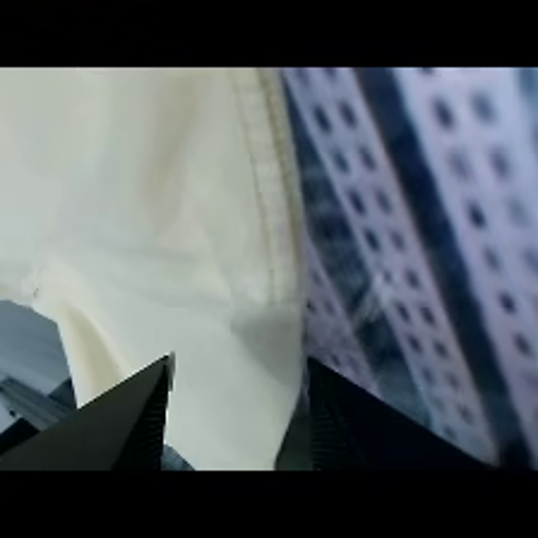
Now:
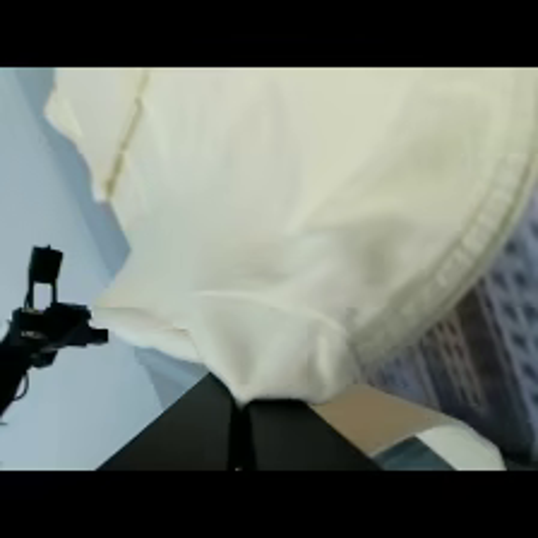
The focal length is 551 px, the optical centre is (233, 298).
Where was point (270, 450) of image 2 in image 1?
on the gripper
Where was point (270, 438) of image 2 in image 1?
on the gripper
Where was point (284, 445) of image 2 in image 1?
on the gripper
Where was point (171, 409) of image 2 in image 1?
on the gripper
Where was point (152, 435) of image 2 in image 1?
on the gripper
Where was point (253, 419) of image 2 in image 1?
on the gripper
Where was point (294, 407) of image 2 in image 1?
on the gripper
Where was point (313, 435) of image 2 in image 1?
on the gripper
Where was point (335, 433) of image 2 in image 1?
on the gripper
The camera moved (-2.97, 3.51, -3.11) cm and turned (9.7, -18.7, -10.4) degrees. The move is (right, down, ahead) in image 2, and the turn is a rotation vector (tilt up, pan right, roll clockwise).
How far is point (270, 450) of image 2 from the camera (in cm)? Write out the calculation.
Match in image 1: it moves with the camera, so can't triangulate
Estimated depth ≈ 11.0 cm
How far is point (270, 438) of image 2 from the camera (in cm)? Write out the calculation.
Match in image 1: it moves with the camera, so can't triangulate
Estimated depth ≈ 11.4 cm
